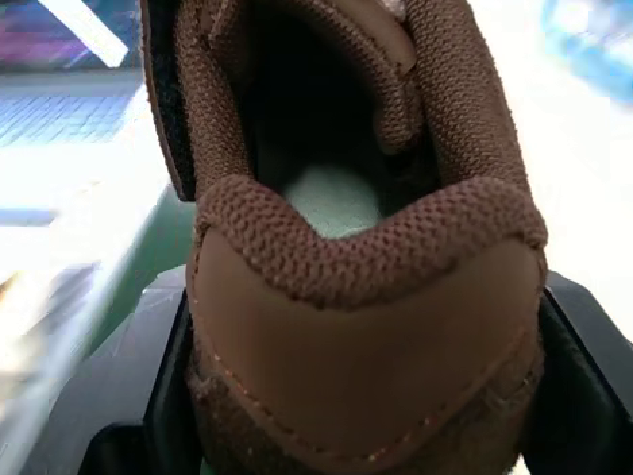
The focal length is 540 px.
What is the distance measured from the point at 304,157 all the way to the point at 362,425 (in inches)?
1.67

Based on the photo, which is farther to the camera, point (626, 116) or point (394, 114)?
point (626, 116)

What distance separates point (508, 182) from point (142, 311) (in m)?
0.053

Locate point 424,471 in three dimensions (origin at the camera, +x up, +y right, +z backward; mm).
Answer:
(-28, 13, -62)

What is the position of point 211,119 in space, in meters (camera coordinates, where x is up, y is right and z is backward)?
(0.016, -0.015, -0.074)

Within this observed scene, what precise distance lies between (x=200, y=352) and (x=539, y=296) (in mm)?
42

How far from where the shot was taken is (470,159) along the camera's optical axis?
0.221 feet

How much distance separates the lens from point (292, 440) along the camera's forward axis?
60mm

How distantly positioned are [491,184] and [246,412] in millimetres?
39

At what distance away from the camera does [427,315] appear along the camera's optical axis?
5.6cm

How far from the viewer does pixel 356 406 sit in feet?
0.188

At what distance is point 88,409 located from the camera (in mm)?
61

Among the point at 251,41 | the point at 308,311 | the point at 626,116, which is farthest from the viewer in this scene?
the point at 626,116

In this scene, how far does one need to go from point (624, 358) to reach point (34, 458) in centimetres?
7.1

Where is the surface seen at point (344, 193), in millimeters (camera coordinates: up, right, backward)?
(7, 4, -82)

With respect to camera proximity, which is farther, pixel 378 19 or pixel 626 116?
pixel 626 116

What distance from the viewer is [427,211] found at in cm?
5.8

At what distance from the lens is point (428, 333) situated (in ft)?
0.185

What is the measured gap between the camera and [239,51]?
0.074 metres

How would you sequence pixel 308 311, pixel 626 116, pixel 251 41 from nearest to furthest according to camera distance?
pixel 308 311 < pixel 251 41 < pixel 626 116

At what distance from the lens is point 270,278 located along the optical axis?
0.056m

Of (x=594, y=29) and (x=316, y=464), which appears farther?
(x=594, y=29)
